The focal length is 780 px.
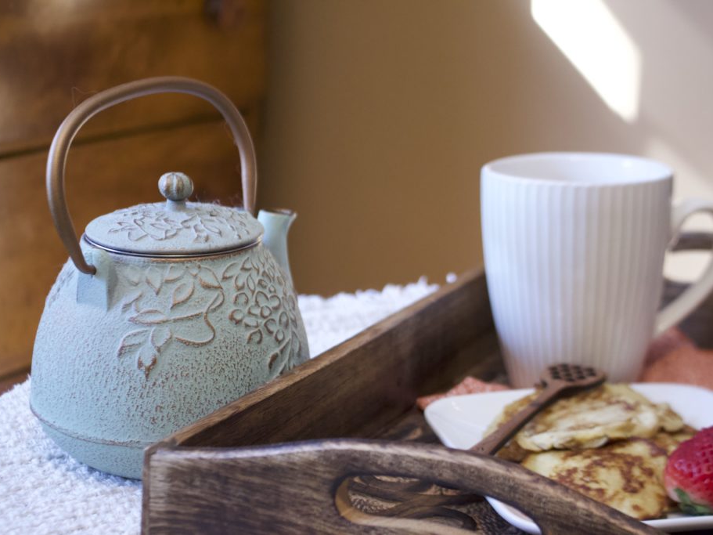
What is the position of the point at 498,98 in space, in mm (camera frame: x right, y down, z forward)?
(232, -277, 1266)

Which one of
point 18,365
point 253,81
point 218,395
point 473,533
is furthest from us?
point 253,81

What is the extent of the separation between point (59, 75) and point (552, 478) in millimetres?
839

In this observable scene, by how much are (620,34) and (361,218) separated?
544 millimetres

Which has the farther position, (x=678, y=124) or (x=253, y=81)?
(x=253, y=81)

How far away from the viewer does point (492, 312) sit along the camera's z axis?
0.68 metres

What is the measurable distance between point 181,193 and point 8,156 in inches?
25.7

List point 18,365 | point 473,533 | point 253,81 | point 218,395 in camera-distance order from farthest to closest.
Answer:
point 253,81 → point 18,365 → point 218,395 → point 473,533

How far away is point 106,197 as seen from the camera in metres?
1.14

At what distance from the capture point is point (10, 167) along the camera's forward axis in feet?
3.28

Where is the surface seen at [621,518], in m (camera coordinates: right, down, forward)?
(0.11, 0.10, 0.31)

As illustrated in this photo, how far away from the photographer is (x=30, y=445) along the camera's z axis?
488 millimetres

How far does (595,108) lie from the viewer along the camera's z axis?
120cm

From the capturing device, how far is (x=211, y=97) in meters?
0.48

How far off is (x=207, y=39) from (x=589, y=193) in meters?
0.82

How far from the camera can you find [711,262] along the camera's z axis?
2.26 feet

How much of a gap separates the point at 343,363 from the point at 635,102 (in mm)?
864

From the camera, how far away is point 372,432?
0.53 metres

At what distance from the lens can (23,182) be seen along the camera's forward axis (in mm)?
1021

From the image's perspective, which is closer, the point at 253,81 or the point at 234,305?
the point at 234,305

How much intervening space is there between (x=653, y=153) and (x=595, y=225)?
68cm

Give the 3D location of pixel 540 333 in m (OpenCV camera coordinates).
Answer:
(0.15, 0.05, 0.61)
